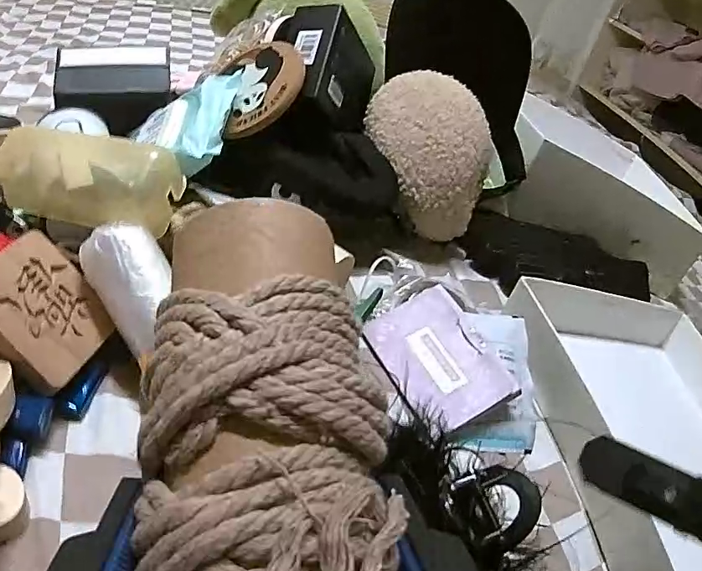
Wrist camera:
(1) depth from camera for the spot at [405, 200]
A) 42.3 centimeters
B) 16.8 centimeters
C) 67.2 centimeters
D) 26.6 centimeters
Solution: A)
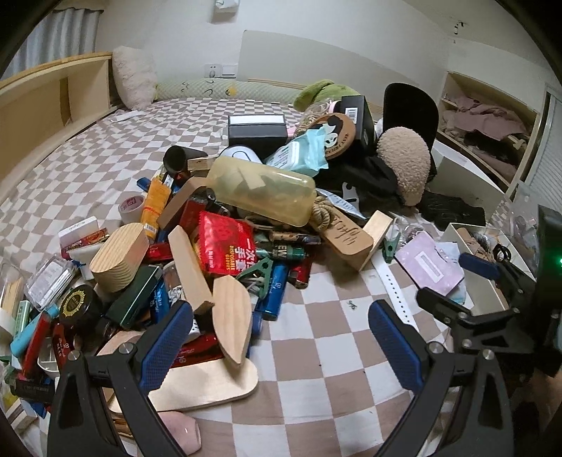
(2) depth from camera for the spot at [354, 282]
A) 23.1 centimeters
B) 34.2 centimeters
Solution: A)
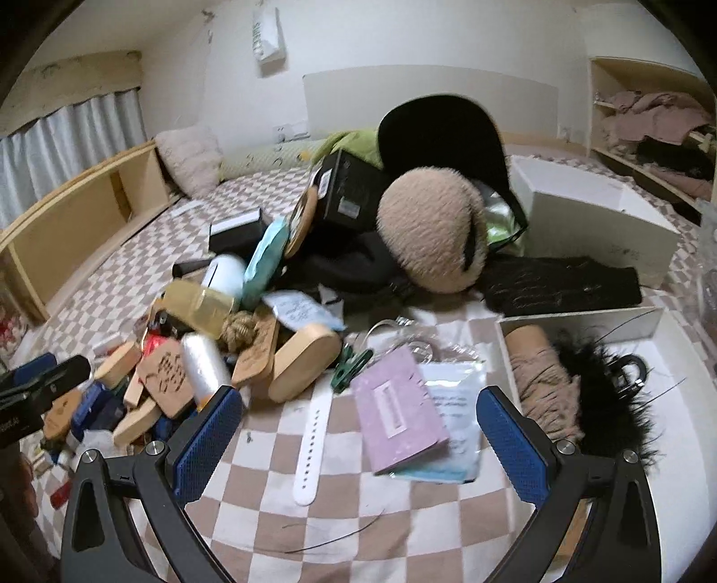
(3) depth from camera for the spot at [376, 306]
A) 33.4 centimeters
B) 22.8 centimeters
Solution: A)
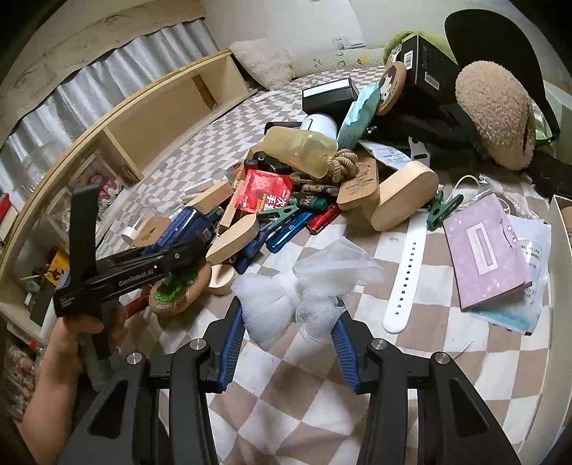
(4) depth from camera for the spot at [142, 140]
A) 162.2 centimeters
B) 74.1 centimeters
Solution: B)
